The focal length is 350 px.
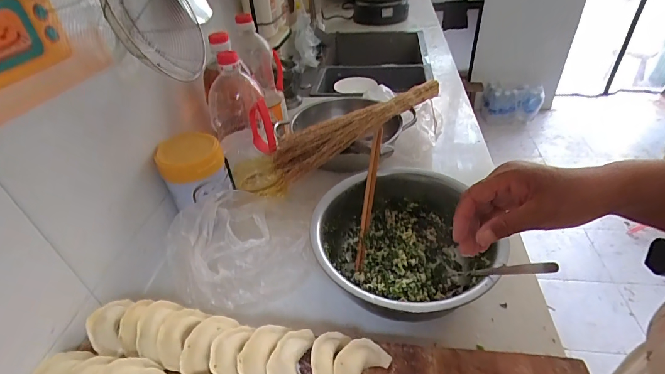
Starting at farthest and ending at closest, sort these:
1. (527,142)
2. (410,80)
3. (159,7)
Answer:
1. (527,142)
2. (410,80)
3. (159,7)

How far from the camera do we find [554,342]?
45.0 cm

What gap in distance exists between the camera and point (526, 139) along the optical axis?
2.07 meters

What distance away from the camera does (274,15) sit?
771 millimetres

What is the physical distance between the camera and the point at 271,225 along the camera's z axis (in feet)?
1.93

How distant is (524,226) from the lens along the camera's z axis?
1.024 feet

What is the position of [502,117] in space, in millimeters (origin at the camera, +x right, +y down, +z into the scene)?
(1049, -432, 2174)

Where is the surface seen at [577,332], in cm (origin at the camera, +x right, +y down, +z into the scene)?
(84.9, 50.7, 122.2)

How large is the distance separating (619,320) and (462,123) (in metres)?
0.97

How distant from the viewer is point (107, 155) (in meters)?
0.49

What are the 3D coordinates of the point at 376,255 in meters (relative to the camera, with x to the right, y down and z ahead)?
(0.069, 0.106, 0.545)

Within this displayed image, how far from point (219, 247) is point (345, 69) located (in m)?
0.78

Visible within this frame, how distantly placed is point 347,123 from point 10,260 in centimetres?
54.0

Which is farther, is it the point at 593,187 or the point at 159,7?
the point at 159,7

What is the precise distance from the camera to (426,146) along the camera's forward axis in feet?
2.44

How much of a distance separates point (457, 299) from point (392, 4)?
125.0cm

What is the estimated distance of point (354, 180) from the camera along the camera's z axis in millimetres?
588

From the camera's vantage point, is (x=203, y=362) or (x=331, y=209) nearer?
(x=203, y=362)

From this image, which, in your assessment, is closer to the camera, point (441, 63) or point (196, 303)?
point (196, 303)

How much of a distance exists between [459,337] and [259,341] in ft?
0.87

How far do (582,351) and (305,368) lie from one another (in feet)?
4.01

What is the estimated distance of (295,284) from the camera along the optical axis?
0.52m

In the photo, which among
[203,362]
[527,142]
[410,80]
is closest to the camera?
[203,362]
